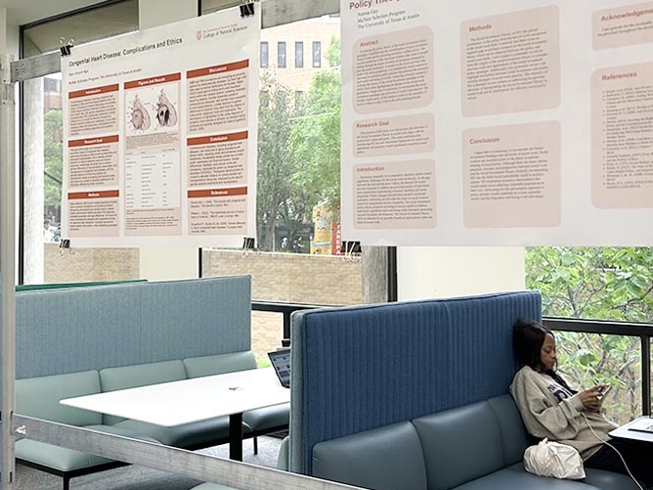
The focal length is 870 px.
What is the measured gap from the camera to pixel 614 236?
4.94ft

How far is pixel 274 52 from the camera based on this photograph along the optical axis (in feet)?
20.5

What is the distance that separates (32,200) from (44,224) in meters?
0.26

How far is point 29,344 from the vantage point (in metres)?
4.35

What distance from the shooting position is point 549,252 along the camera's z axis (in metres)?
5.14

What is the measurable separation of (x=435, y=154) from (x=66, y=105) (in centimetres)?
109

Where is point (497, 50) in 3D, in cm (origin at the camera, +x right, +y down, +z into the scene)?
(31, -35, 161)

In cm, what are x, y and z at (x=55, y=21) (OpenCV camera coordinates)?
(-256, -212, 799)

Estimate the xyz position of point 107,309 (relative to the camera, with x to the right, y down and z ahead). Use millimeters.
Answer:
(-1221, 361, 4778)

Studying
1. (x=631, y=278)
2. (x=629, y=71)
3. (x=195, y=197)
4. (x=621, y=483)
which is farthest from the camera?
(x=631, y=278)

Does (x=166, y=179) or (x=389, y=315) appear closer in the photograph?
(x=166, y=179)

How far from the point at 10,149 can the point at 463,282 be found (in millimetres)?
3407

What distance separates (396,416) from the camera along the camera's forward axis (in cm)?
342

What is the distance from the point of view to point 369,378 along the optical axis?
3.26 metres

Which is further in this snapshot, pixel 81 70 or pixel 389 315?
pixel 389 315

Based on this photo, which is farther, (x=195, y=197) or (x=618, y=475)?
(x=618, y=475)

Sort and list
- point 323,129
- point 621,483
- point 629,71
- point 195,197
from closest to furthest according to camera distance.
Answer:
point 629,71 < point 195,197 < point 621,483 < point 323,129

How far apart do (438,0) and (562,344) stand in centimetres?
362

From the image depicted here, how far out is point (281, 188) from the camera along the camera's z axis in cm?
628

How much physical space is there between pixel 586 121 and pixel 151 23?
566 centimetres

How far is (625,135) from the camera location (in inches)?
59.1

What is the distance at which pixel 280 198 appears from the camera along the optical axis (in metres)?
6.29

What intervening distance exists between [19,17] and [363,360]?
245 inches
